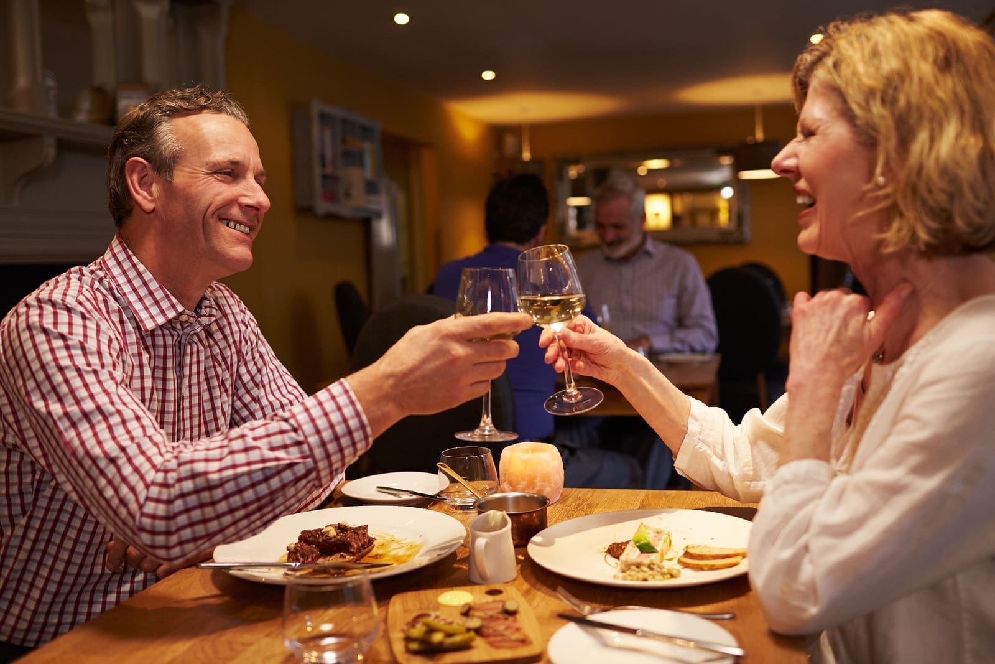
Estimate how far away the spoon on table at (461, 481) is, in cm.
139.4
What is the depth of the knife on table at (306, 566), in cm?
111.9
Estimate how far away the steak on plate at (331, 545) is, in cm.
118.6
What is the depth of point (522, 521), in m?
1.289
